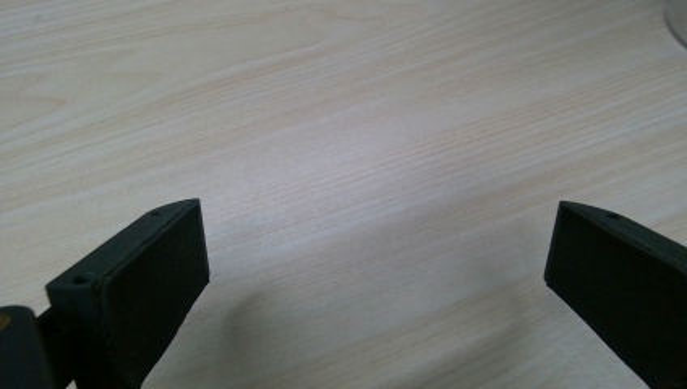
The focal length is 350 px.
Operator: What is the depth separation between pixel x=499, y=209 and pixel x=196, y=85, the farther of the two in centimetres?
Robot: 3.3
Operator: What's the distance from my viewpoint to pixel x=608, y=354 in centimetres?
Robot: 9.5
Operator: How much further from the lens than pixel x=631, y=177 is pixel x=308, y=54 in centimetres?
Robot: 3.6
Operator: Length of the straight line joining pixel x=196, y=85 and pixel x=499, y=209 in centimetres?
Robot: 13.0
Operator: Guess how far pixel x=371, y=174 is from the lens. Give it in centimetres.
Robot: 12.5
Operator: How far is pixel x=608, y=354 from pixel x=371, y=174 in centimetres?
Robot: 8.6
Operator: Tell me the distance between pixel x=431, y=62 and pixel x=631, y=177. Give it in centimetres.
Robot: 8.5
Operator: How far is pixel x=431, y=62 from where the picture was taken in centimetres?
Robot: 15.0
